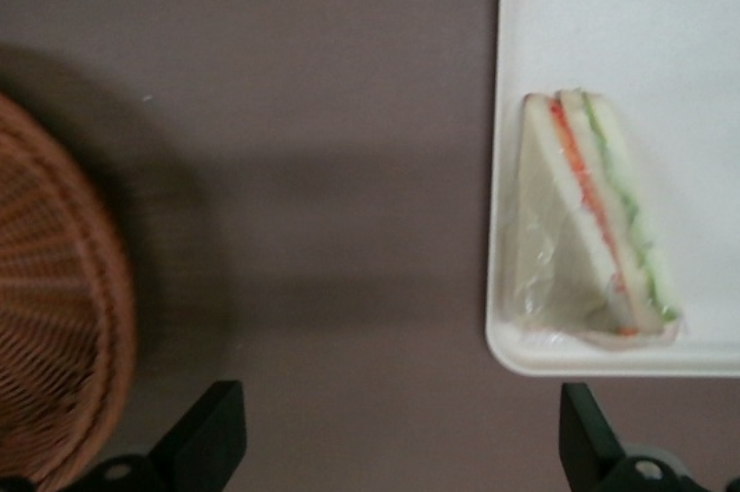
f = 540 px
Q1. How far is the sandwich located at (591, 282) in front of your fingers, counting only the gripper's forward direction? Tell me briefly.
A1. The sandwich located at (591, 282): 3.7 inches.

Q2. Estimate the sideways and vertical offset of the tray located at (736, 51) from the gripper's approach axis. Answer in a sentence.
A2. Move the gripper 7.3 inches to the right and 4.9 inches up.

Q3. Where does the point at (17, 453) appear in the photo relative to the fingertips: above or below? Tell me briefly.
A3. In the photo, the point at (17, 453) is below the fingertips.

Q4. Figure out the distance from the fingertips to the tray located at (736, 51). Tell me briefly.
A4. Looks like 11.2 inches.

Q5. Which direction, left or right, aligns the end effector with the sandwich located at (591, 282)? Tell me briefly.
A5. Right, I think.

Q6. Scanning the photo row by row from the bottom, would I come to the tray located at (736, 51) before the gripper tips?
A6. No.

